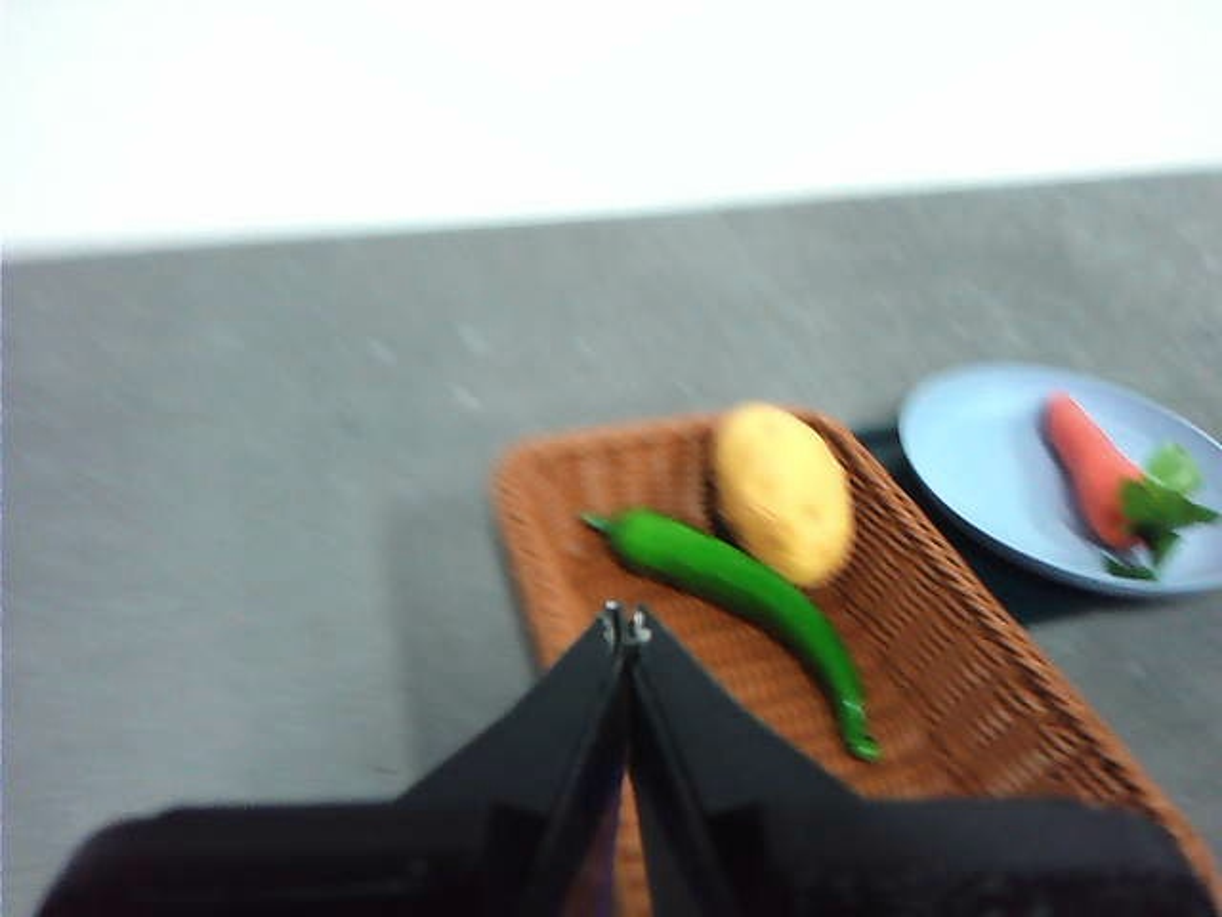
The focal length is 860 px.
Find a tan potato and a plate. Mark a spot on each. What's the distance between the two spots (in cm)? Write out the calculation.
Tan potato: pixel (783, 486), depth ≈ 41.6 cm
Plate: pixel (978, 449), depth ≈ 55.8 cm
Difference across the image ≈ 15.2 cm
Depth difference = 55.8 - 41.6 = 14.2 cm
Total distance = √(difference across the image² + depth difference²) = √(15.2² + 14.2²) = 20.8 cm
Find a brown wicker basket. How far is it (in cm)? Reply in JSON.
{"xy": [974, 715], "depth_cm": 36.4}
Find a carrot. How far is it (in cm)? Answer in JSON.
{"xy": [1096, 467], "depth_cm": 50.5}
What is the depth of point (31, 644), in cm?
40.5
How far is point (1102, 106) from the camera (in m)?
0.931
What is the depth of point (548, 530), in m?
0.438
